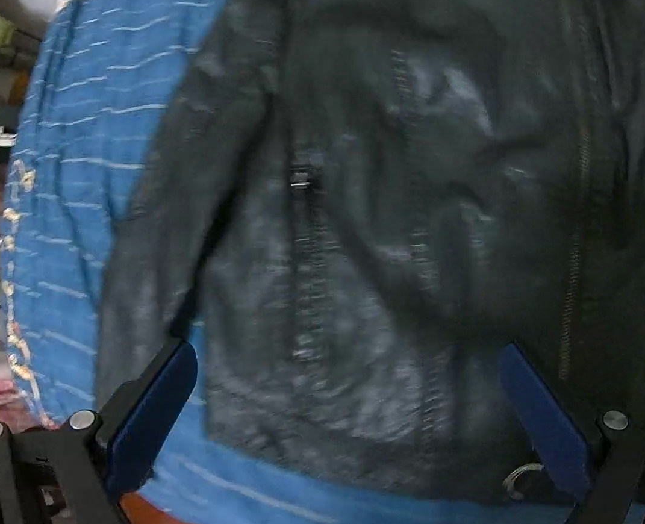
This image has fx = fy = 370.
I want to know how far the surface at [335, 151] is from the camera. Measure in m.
0.211 m.
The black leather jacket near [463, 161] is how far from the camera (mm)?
Around 177 mm.
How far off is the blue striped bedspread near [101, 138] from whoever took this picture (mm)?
It's 352 mm away.
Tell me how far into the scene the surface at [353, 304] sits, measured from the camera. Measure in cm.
Roughly 20.2 cm.
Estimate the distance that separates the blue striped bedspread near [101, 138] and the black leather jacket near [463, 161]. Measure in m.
Best guess: 0.382 m.
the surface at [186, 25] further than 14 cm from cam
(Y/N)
Y
